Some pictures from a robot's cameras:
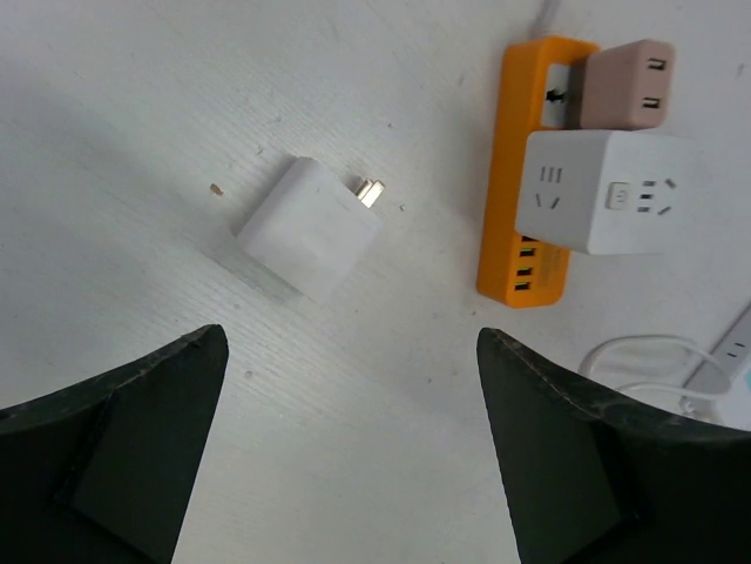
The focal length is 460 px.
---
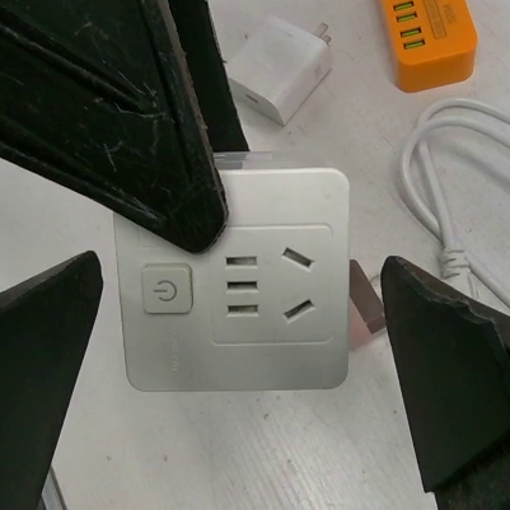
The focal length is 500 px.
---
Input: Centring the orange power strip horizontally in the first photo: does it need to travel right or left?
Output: Left
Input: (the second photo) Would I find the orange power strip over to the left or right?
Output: Right
